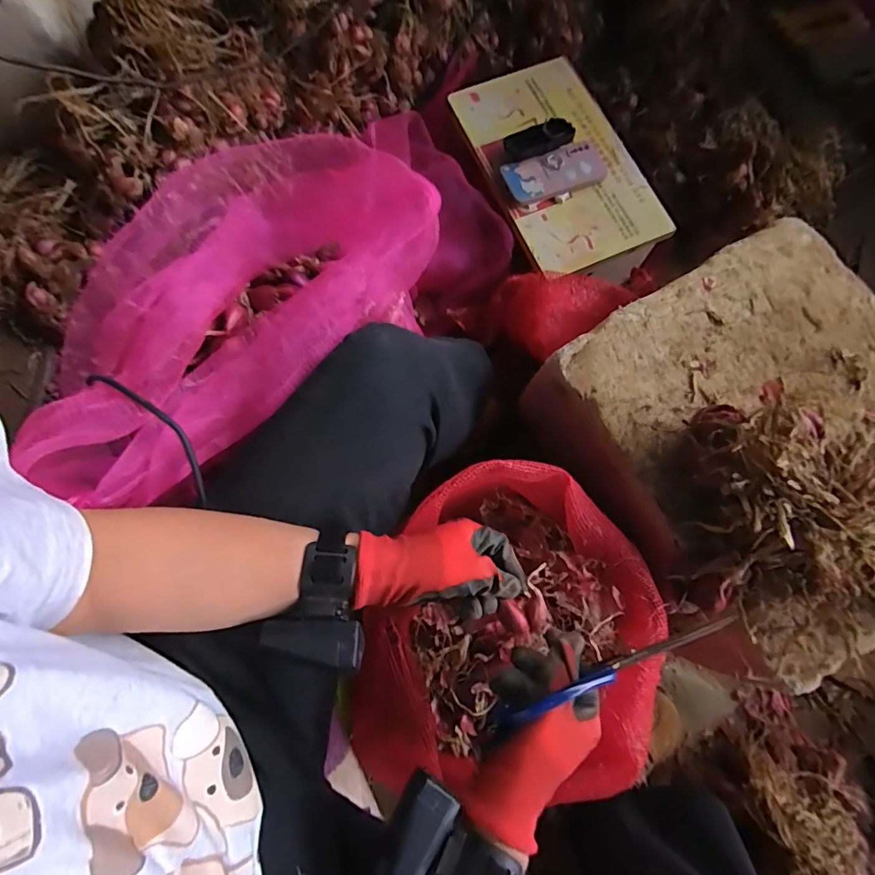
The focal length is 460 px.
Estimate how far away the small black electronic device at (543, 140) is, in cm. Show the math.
Edge pixels: (504, 157), (575, 128)
Actual size ~ 12.2 cm
Size in the image = sqrt((575 - 504)**2 + (157 - 128)**2) = 77 px
Depth = focal length * actual size / size in the image = 460 * 12.2 / 77 = 72.9 cm
